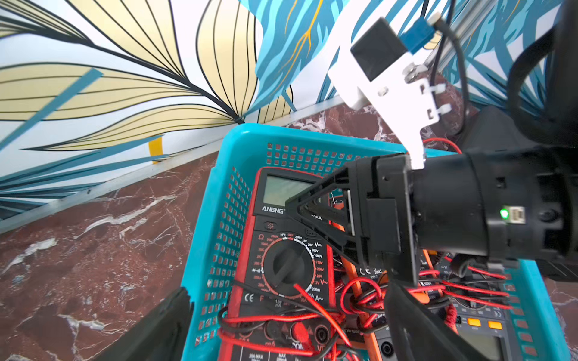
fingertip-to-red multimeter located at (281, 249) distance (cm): 8.7
